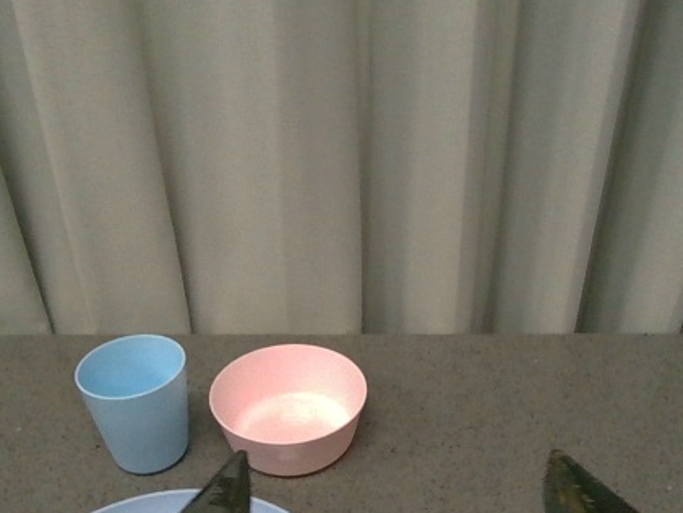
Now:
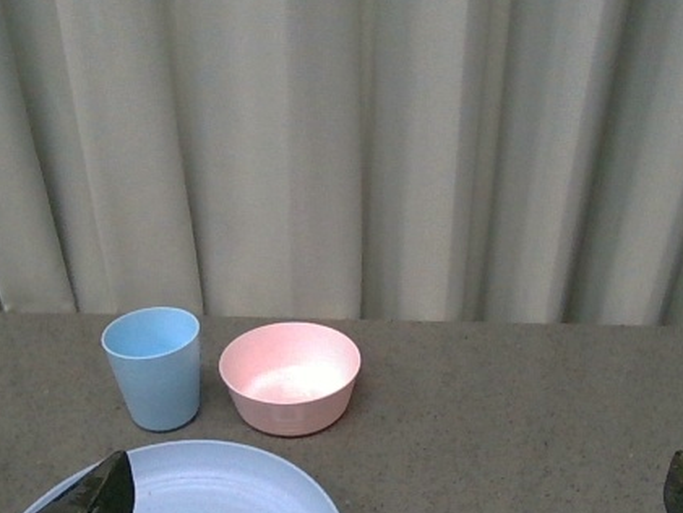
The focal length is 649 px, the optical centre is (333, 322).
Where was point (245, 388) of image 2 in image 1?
[239, 424]
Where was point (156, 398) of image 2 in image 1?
[139, 438]
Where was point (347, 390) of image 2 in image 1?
[353, 423]
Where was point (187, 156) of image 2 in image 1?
[167, 161]
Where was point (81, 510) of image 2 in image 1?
on the gripper
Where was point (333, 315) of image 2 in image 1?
[332, 330]
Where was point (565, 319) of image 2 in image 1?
[582, 327]
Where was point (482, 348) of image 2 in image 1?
[496, 363]
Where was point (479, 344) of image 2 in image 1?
[492, 360]
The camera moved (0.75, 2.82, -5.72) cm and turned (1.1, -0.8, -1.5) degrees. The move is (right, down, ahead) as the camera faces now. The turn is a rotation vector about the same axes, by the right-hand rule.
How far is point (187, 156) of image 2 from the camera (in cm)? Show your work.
Same point in image 1: (167, 161)
Lens distortion: small
Without the rotation = (167, 161) rotated by (-1.1, 0.8, 1.5) degrees = (181, 171)
Shift in y = 171 - 156 = 15 px
Pixels from centre = 171 - 322 = -151 px
Depth = (focal length * move down - pixels from centre * move ahead) / shift = (649 * 2.82 - (-151) * (-5.72)) / 15 = (1830.18 - 863.72) / 15 = 966.46 / 15 = 64.4 cm
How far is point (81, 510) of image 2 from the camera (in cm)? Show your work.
Same point in image 1: it moves with the camera, so can't triangulate
Estimated depth: about 8.4 cm
